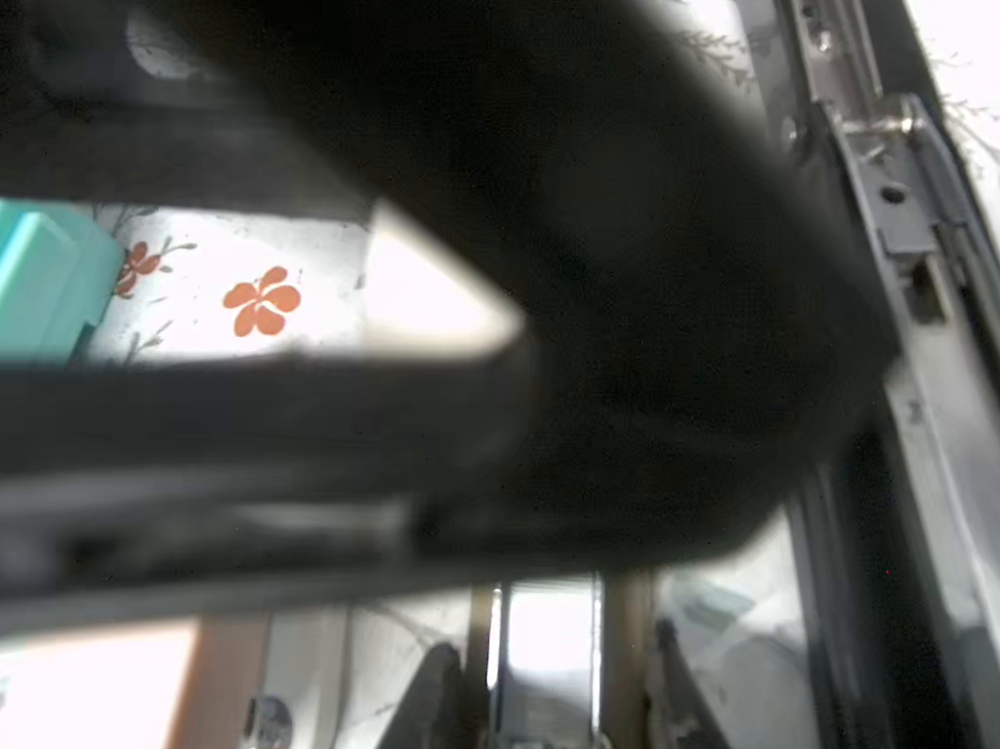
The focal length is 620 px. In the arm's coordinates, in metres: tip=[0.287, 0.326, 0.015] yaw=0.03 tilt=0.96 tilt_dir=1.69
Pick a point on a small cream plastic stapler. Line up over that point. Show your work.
Small cream plastic stapler: at (544, 704)
Going straight down, the gripper lands at: (547, 677)
Gap right in the picture ≈ 0.002 m
Gap up in the picture ≈ -0.002 m
Picture right, in the arm's axes = (cos(yaw), sin(yaw)) = (cos(0.03), sin(0.03)) = (1.000, 0.030)
Picture up, in the arm's axes = (-sin(yaw), cos(yaw)) = (-0.030, 1.000)
Move = gap right * picture right + gap up * picture up = 0.002 * (1.000, 0.030) + (-0.002) * (-0.030, 1.000) = (0.002, -0.002) m
Goal = tip + move = (0.287, 0.326) + (0.002, -0.002) = (0.289, 0.324) m
Distance to move = sqrt(0.002^2 + (-0.002)^2) = 0.003 m
Lined up already (within 0.02 m)? 0.003 < 0.02, so yes
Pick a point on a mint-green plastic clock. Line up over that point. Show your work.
Mint-green plastic clock: at (18, 283)
Going straight down, the gripper lands at: (547, 677)
Gap right in the picture ≈ -0.097 m
Gap up in the picture ≈ 0.062 m
Picture right, in the arm's axes = (cos(yaw), sin(yaw)) = (cos(0.03), sin(0.03)) = (1.000, 0.030)
Picture up, in the arm's axes = (-sin(yaw), cos(yaw)) = (-0.030, 1.000)
Move = gap right * picture right + gap up * picture up = -0.097 * (1.000, 0.030) + 0.062 * (-0.030, 1.000) = (-0.099, 0.059) m
Goal = tip + move = (0.287, 0.326) + (-0.099, 0.059) = (0.188, 0.385) m
Distance to move = sqrt((-0.099)^2 + 0.059^2) = 0.115 m
Lined up already (within 0.02 m)? 0.115 >= 0.02, so no
